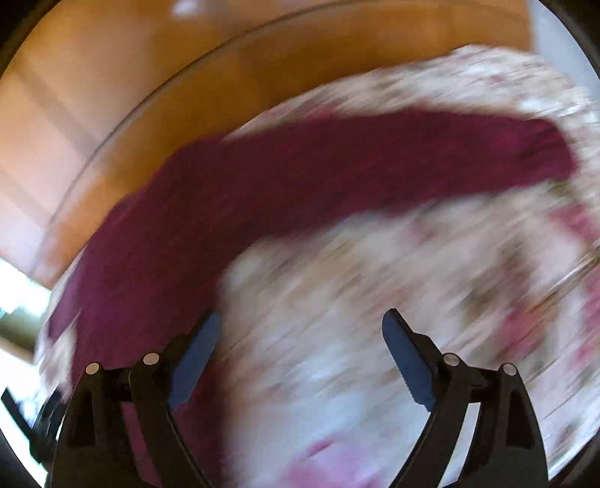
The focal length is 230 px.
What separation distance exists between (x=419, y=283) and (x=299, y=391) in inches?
4.44

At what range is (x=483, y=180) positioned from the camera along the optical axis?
0.543 feet

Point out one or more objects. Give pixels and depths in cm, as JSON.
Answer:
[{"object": "floral tablecloth", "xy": [375, 320], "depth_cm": 14.7}]

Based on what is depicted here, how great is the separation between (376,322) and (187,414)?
177 mm

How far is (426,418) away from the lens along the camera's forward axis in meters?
0.10

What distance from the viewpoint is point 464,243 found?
0.15 metres

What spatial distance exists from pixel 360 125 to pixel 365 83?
0.460 feet

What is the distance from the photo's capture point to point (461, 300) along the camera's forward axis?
0.426 ft

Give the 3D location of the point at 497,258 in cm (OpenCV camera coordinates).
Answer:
(15.0, 0.9, 13.0)

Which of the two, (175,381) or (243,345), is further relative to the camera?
(243,345)

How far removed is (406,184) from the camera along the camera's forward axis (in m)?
0.19

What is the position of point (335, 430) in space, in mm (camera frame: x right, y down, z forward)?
(23, 119, 114)

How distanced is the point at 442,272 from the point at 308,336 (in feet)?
0.35

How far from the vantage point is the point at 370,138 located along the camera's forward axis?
0.776 ft

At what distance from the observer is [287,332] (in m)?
0.17

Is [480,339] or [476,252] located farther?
[476,252]

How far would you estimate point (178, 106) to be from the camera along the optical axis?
1.121 feet

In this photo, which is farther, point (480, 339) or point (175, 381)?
point (480, 339)
